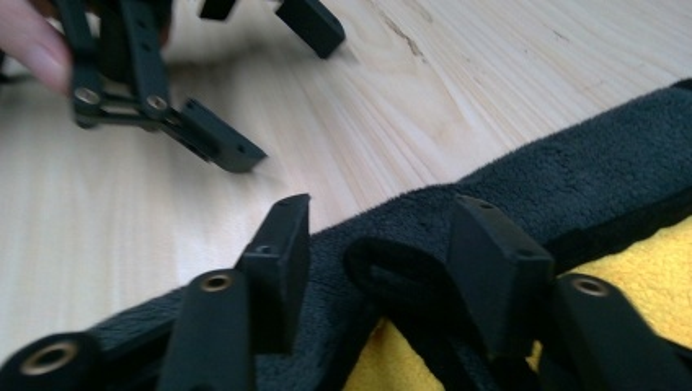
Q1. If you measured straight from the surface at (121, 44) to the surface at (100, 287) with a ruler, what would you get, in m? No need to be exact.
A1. 0.10 metres

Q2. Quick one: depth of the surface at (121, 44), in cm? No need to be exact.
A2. 14 centimetres

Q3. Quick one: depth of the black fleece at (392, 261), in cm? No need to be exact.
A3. 11 centimetres

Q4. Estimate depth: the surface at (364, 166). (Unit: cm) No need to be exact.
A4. 17 centimetres

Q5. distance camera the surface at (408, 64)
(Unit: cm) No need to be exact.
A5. 21 centimetres

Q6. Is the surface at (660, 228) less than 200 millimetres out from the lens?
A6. yes

